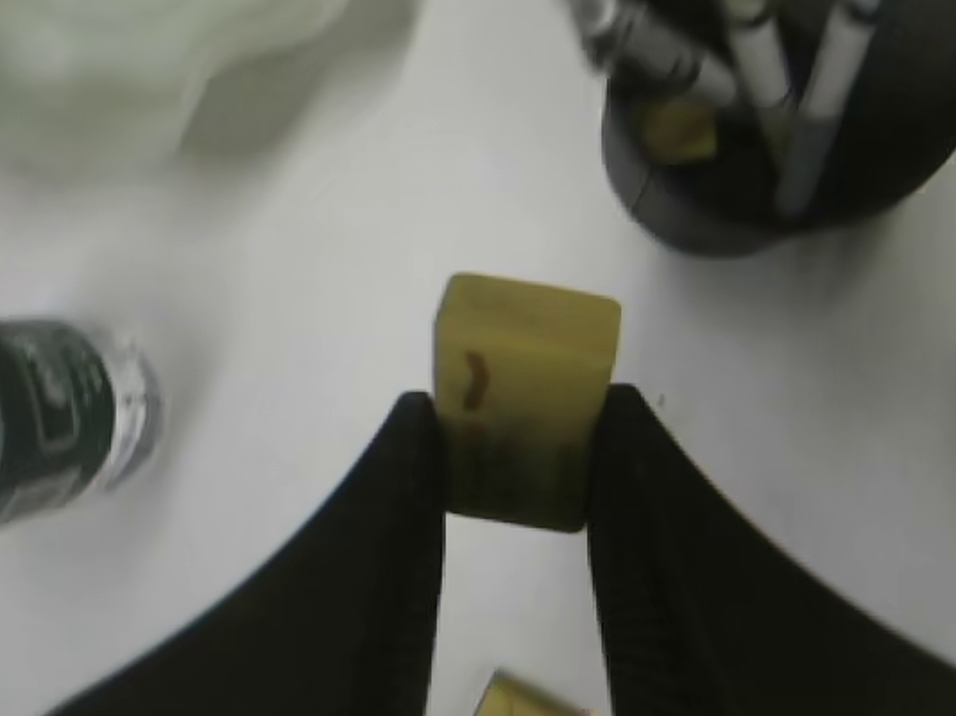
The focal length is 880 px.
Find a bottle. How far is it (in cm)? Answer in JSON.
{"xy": [56, 405], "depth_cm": 24.3}
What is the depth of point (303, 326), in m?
0.29
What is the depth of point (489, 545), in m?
0.28
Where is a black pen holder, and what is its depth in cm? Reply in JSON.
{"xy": [921, 88], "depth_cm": 19.8}
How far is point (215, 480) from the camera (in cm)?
28.9
